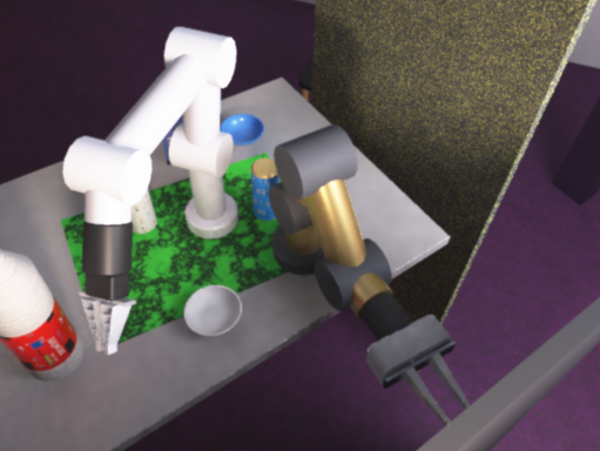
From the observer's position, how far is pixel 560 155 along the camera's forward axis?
2.44 meters

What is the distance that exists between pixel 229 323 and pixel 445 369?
37.4cm

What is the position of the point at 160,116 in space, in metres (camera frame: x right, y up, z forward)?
(-0.198, 0.154, 0.767)

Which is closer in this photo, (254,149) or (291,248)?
(291,248)

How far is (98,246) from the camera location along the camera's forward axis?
2.414 feet

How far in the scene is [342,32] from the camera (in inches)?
49.81

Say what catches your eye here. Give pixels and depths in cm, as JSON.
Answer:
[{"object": "can", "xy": [261, 184], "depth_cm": 100.7}, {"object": "bottle", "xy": [19, 309], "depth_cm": 73.1}, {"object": "bowl", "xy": [213, 310], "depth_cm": 96.5}]

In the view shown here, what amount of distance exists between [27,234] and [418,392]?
78.7cm

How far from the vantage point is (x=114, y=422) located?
0.85 m

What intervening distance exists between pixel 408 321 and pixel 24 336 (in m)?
0.55

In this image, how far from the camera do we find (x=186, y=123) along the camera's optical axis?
2.917 feet

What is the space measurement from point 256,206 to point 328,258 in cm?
24.7

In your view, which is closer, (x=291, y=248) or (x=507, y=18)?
(x=507, y=18)

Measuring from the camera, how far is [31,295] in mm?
736

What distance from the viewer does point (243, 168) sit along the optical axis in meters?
1.19

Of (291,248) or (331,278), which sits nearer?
(331,278)

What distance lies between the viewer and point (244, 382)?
5.769ft

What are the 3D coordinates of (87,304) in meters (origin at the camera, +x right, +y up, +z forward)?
(-0.301, -0.112, 0.786)
